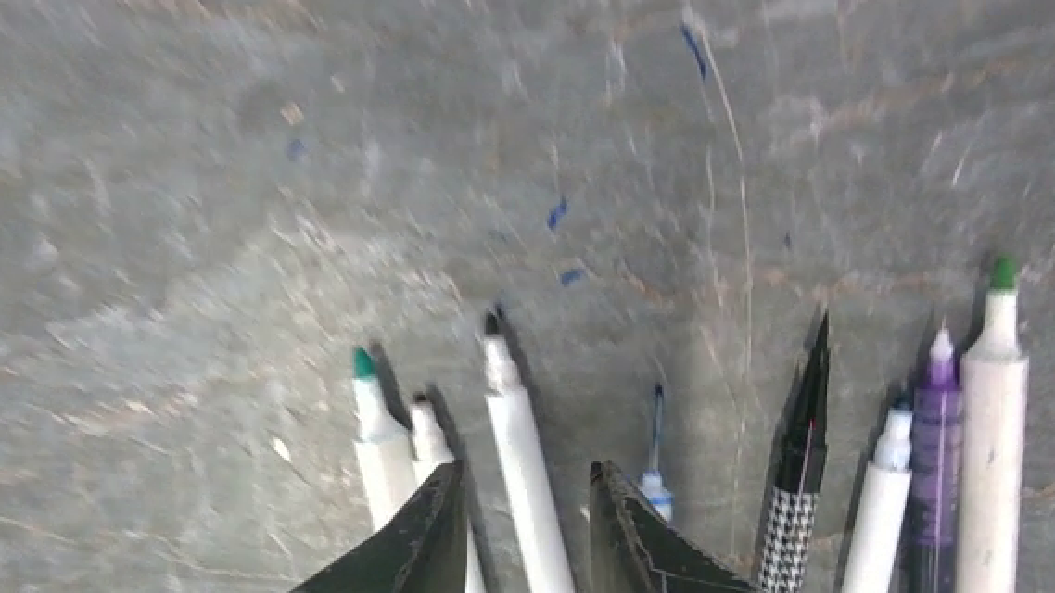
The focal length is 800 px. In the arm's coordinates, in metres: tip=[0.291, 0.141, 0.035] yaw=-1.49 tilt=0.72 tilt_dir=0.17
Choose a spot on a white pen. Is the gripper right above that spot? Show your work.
White pen: at (544, 556)
Going straight down, the gripper lands at: (541, 439)
Error right in the image ~ 0.000 m
Error up in the image ~ -0.026 m
Image right, in the arm's axes = (cos(yaw), sin(yaw)) = (cos(-1.49), sin(-1.49)) = (0.081, -0.997)
Image up, in the arm's axes = (-sin(yaw), cos(yaw)) = (0.997, 0.081)
Move = error right * image right + error up * image up = 0.000 * (0.081, -0.997) + (-0.026) * (0.997, 0.081) = (-0.026, -0.002) m
Target = tip + move = (0.291, 0.141) + (-0.026, -0.002) = (0.265, 0.139) m
Length of the move = sqrt((-0.026)**2 + (-0.002)**2) = 0.026 m
Lined up (within 0.02 m)? 0.026 >= 0.02, so no
